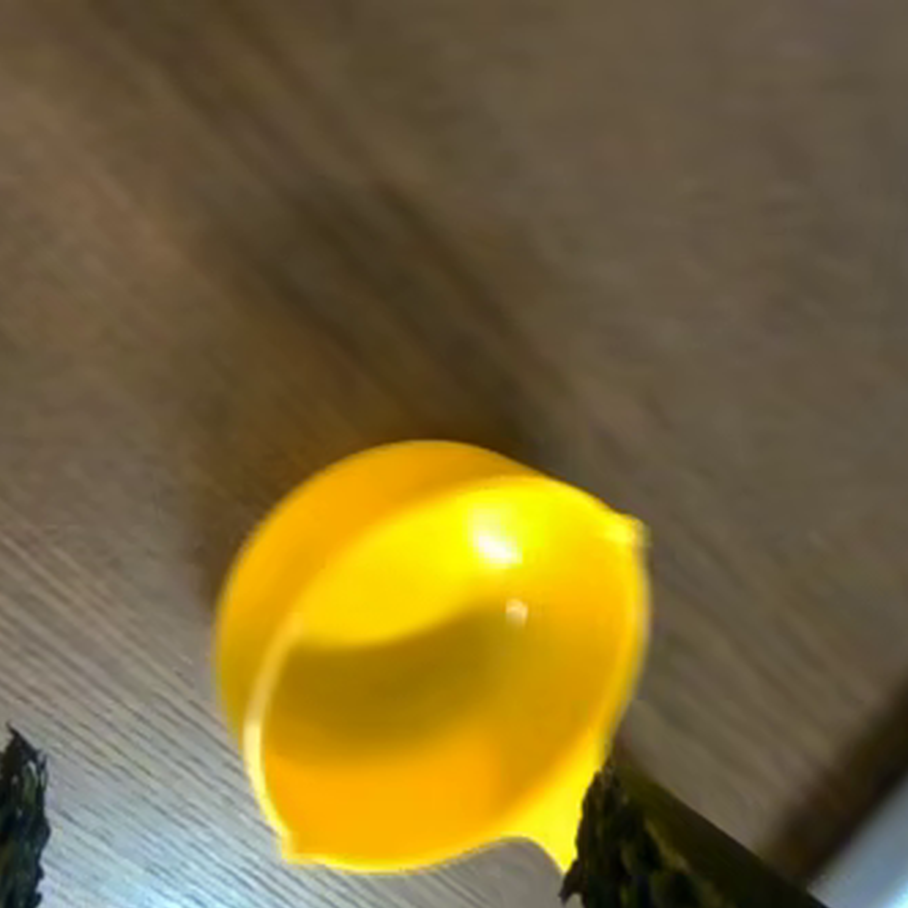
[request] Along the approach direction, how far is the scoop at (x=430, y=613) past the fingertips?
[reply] 6.0 cm
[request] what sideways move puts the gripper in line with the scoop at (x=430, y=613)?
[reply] right 1.9 cm
